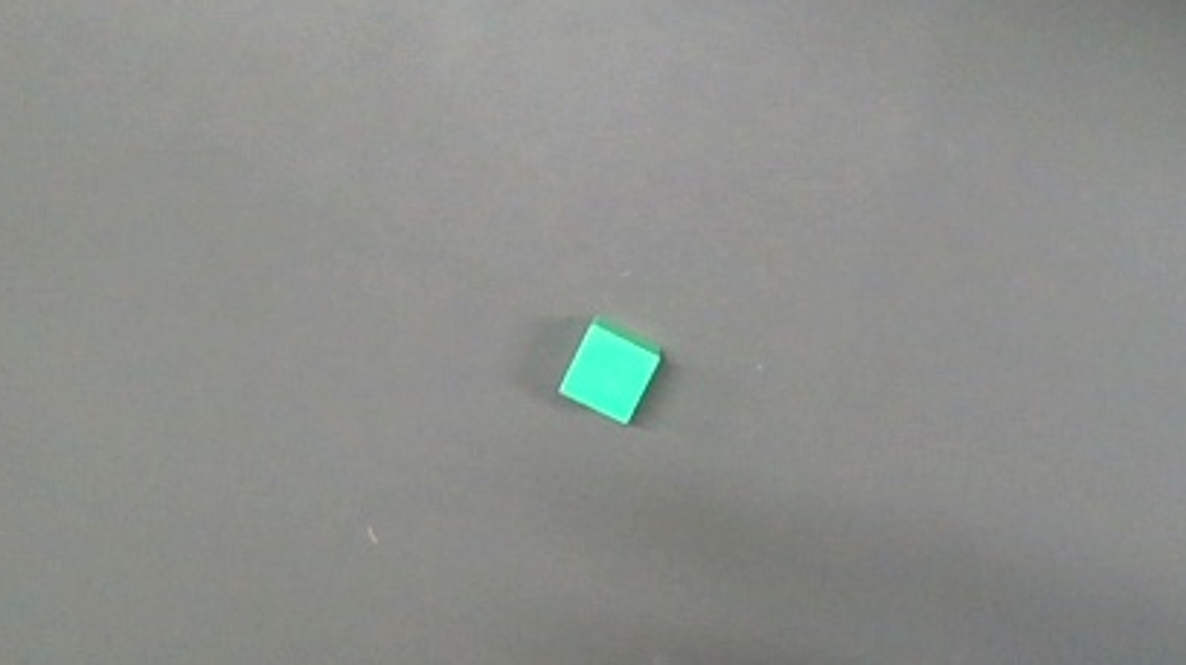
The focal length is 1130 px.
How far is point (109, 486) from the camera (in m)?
0.566
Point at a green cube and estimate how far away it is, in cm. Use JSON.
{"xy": [614, 364], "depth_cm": 52.3}
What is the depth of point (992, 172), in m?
0.530
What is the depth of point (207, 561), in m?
0.575
